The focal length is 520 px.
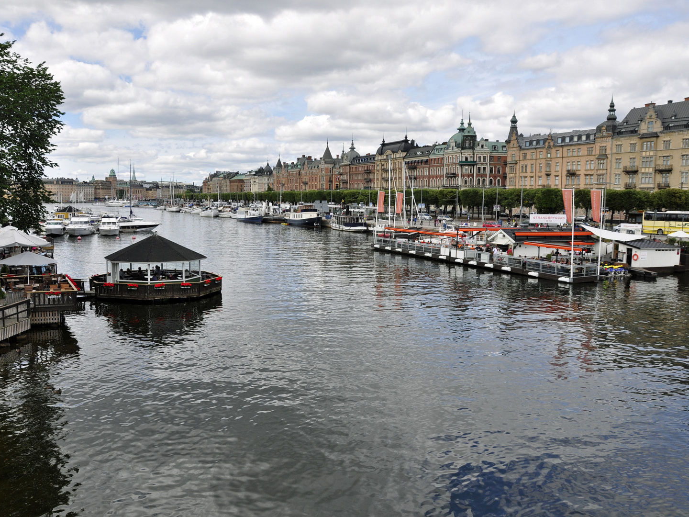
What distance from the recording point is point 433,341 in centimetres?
3144

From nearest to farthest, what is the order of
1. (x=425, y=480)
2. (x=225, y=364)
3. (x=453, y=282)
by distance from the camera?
(x=425, y=480), (x=225, y=364), (x=453, y=282)

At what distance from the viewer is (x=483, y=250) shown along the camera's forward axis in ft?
225

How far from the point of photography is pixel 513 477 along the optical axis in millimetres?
16740

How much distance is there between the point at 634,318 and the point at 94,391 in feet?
116

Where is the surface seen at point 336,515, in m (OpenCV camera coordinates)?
(-0.24, 7.27, 14.76)

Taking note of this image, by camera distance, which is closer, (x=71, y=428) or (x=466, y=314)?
(x=71, y=428)

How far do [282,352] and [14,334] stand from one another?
14.9m

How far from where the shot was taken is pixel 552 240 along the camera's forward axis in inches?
2487

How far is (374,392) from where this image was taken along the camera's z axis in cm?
2301

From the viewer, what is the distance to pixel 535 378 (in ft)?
82.7

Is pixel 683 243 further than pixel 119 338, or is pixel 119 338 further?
pixel 683 243

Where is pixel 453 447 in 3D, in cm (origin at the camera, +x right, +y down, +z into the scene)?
(387, 670, 1847)

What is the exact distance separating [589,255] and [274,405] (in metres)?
50.2

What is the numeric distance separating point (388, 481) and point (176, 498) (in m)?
6.40

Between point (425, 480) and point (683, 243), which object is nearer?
point (425, 480)

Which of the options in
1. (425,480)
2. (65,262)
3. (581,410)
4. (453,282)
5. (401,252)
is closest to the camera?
(425,480)

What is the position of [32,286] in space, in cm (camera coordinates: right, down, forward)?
(-2120, 191, 3560)

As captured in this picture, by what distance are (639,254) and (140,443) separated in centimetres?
5957

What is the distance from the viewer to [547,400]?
22693 mm

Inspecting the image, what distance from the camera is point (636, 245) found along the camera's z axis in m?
60.5

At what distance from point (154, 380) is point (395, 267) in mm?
44060

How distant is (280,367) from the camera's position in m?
26.2
